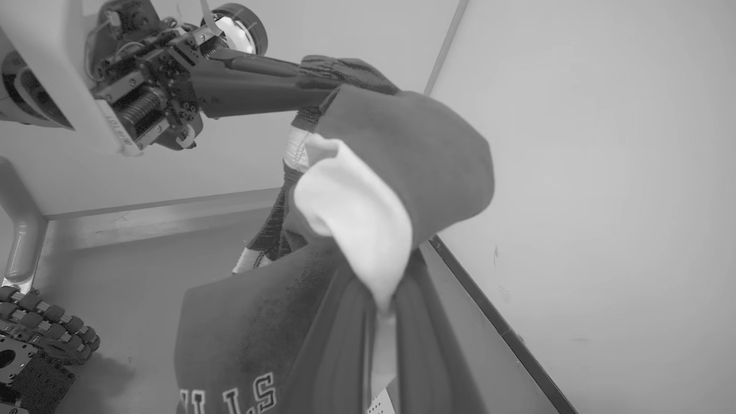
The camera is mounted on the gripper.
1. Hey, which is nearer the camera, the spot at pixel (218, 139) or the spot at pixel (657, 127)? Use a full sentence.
From the camera's viewpoint, the closer of the spot at pixel (218, 139) and the spot at pixel (657, 127) is the spot at pixel (657, 127).
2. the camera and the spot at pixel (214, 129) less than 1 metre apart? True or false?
True
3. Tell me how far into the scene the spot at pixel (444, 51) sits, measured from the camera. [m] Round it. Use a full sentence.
From the lens, the spot at pixel (444, 51) is about 0.83 metres away.
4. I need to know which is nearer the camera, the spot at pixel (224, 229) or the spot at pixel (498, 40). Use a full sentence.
Weighing the spot at pixel (224, 229) against the spot at pixel (498, 40) for camera distance, the nearer is the spot at pixel (498, 40).
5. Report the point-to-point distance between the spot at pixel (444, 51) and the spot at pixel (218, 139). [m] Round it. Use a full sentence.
Going straight from the spot at pixel (444, 51) to the spot at pixel (218, 139) covers 0.68 metres.
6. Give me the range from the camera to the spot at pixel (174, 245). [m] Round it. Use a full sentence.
In camera coordinates, the spot at pixel (174, 245) has a depth of 0.75 metres.
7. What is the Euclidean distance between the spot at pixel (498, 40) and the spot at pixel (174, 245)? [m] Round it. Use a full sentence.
The 3D distance between the spot at pixel (498, 40) and the spot at pixel (174, 245) comes to 0.98 metres.
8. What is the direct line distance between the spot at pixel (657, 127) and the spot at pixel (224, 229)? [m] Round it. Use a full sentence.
Taking depth into account, the spot at pixel (657, 127) and the spot at pixel (224, 229) are 1.01 metres apart.
